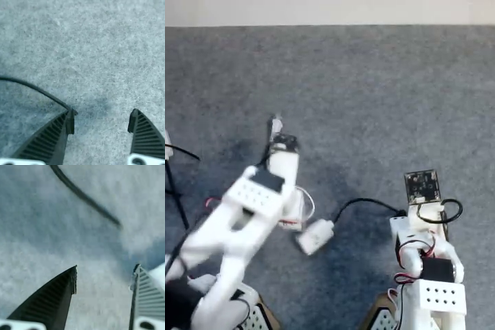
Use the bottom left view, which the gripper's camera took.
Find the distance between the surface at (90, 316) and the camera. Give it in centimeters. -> around 16.7 centimeters
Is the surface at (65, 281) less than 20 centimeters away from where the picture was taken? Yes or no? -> yes
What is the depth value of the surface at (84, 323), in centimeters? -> around 17.0 centimeters
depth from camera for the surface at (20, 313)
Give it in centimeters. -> around 8.5 centimeters
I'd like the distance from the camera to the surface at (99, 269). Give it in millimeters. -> around 152 millimeters
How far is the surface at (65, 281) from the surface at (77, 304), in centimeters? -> around 5.9 centimeters
